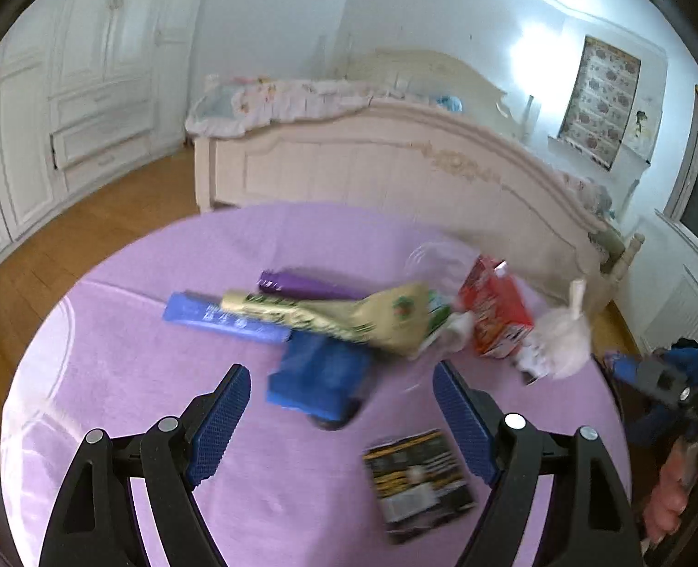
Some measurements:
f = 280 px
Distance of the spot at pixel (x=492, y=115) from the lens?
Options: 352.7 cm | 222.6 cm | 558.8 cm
222.6 cm
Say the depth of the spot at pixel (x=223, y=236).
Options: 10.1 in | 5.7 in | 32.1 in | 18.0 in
10.1 in
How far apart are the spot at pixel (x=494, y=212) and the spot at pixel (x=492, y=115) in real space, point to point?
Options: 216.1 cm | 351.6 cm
216.1 cm
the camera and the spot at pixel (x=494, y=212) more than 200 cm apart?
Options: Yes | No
No
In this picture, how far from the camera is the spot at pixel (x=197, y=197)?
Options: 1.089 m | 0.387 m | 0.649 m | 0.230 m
1.089 m
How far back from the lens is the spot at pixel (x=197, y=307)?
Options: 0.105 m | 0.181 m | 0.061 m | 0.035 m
0.181 m
